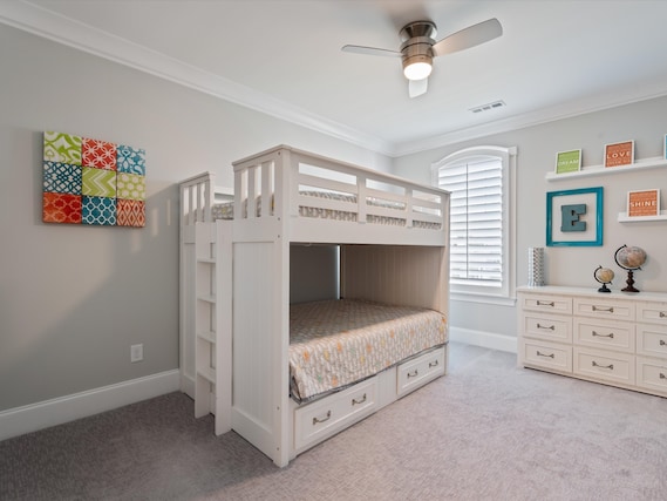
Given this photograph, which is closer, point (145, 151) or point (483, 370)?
point (145, 151)

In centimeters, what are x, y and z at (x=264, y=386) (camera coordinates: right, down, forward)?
(-38, 75, 190)

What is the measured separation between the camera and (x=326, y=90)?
10.4 feet

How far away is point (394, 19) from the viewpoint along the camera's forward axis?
7.06 ft

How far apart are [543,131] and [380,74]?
1940 millimetres

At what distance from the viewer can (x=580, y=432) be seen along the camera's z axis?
6.84 feet

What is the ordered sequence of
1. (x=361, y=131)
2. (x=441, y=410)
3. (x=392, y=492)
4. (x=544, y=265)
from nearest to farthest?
(x=392, y=492), (x=441, y=410), (x=544, y=265), (x=361, y=131)

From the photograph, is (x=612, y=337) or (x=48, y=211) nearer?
(x=48, y=211)

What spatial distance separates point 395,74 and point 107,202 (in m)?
2.40

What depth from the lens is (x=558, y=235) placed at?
3.44 meters

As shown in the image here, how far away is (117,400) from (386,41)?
10.3 feet

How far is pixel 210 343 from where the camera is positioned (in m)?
2.32

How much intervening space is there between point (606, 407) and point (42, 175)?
4.06 m

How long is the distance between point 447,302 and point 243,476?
2.15 metres

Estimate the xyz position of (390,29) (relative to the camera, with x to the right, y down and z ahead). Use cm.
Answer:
(38, -145, 226)

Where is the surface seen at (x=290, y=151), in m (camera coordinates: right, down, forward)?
(-0.22, -0.51, 1.80)

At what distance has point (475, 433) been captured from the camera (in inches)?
82.0

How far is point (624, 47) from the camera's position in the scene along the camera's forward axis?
240 centimetres

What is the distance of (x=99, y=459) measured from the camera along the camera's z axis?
1837mm

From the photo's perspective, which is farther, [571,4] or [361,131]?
[361,131]

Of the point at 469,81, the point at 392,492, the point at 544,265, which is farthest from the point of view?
the point at 544,265

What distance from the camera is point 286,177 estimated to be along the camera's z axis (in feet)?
5.87

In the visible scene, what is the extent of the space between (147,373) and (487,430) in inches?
94.8
